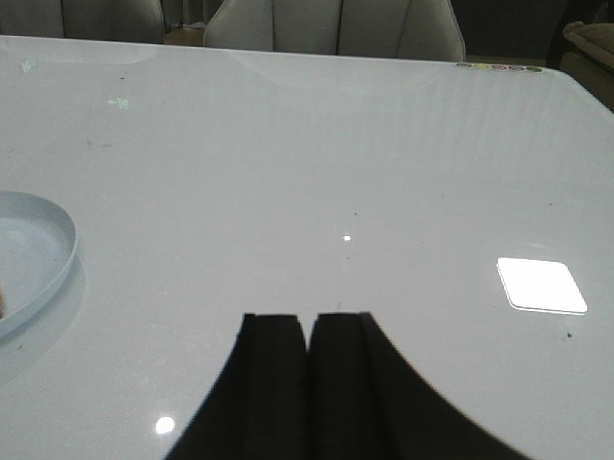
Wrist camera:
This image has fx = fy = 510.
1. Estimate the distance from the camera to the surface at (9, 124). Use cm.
55.9cm
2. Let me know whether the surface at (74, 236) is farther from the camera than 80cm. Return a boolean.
false
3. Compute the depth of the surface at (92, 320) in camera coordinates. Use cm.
32.6cm
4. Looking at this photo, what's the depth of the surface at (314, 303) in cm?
34.9cm
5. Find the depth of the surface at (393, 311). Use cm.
34.6cm
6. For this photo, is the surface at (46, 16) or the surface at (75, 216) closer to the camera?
the surface at (75, 216)
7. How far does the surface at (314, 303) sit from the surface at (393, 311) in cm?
5.4cm
